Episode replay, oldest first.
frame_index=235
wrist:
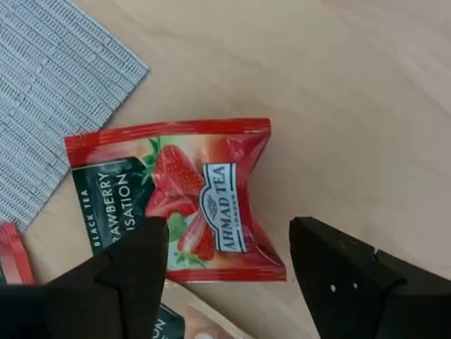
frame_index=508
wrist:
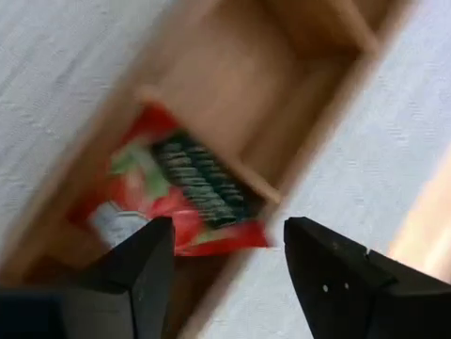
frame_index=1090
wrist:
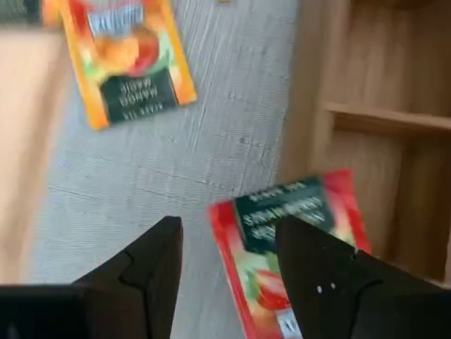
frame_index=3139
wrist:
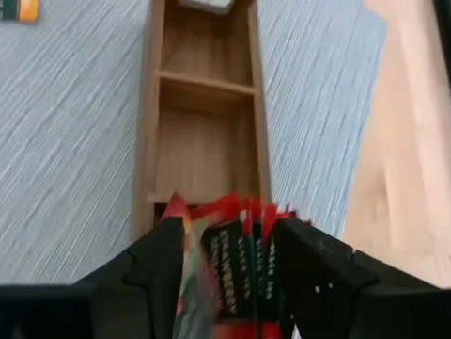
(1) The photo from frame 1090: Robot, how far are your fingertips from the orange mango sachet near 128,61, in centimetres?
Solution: 12.2 cm
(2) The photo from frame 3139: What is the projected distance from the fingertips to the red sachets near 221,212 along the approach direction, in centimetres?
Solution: 2.6 cm
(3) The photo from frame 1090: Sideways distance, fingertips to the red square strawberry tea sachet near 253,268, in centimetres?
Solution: Right: 1.0 cm
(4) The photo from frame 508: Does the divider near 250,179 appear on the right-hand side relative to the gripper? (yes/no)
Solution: Yes
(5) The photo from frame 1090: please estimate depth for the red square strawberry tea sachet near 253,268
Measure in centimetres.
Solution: 12.1 cm
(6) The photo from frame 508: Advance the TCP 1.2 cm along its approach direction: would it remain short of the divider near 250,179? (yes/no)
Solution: Yes
